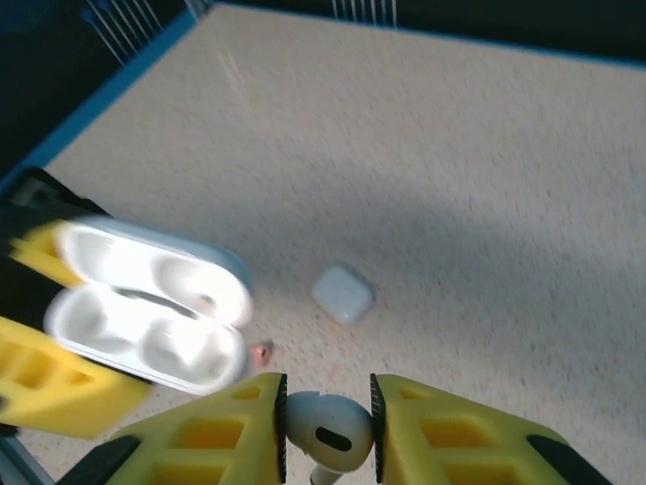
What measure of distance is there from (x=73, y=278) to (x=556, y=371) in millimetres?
352

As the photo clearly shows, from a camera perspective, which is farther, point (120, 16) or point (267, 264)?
point (120, 16)

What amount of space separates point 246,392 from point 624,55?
634 mm

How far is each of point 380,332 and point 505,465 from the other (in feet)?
1.066

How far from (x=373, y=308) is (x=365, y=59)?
39.1 centimetres

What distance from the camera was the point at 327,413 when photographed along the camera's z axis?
82 millimetres

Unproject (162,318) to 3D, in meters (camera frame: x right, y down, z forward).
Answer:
(-0.048, 0.023, 0.118)

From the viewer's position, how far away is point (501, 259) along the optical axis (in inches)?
15.24

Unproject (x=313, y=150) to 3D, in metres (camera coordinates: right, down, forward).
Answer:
(-0.012, -0.119, 0.516)

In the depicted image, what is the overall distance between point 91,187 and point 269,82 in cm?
30.5

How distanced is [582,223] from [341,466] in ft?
1.313

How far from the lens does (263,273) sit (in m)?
0.436

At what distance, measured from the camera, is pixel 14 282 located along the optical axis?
0.139 m

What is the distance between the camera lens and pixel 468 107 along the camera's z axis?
19.60 inches

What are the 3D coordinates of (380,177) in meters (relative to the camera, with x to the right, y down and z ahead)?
(0.068, -0.076, 0.470)

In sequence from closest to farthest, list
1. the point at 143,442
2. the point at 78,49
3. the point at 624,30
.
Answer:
the point at 143,442 → the point at 624,30 → the point at 78,49

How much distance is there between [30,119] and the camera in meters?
0.652

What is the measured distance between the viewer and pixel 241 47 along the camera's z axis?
67.7cm

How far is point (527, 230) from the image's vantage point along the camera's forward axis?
1.300ft

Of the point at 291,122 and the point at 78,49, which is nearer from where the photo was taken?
the point at 291,122

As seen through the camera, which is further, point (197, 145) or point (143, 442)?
point (197, 145)

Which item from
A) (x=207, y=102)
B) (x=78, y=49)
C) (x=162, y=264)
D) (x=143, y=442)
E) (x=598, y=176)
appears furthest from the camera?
(x=78, y=49)

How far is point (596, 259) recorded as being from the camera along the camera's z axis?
367mm
